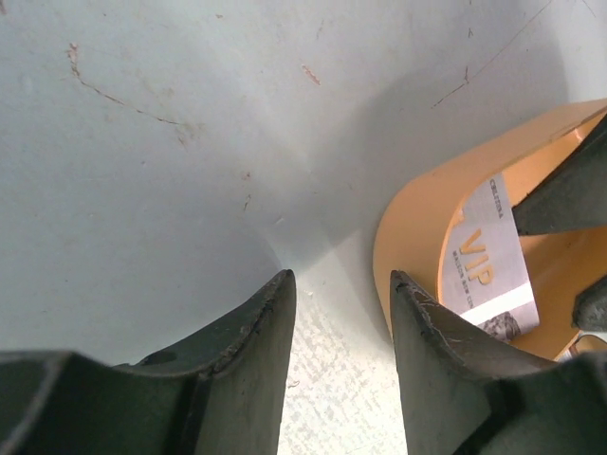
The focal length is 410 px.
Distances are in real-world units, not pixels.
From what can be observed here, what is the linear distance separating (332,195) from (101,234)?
80 millimetres

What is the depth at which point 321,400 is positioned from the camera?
16.8 cm

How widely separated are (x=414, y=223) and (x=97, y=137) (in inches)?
4.15

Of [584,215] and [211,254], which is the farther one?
[584,215]

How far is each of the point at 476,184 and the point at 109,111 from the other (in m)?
0.119

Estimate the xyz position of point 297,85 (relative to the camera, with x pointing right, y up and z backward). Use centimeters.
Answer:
(-0.2, 5.1, -14.8)

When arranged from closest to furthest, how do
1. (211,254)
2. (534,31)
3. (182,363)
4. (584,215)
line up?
(182,363), (211,254), (584,215), (534,31)

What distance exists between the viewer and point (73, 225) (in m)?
0.120

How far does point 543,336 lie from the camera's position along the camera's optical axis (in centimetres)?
19.5

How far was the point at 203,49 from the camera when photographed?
0.131 m

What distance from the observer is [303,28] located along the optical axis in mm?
147

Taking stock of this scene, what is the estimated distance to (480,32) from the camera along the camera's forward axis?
7.57 inches

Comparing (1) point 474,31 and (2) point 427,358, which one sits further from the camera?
(1) point 474,31

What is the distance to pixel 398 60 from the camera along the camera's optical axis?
169 mm

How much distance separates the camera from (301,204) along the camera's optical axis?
154 mm

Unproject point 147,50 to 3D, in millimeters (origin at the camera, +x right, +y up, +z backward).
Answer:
(-45, 52, -123)

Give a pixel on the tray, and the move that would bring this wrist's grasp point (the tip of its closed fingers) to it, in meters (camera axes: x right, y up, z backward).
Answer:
[411, 227], offset (0.026, 0.018, 0.000)

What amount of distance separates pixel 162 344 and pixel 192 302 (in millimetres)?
15
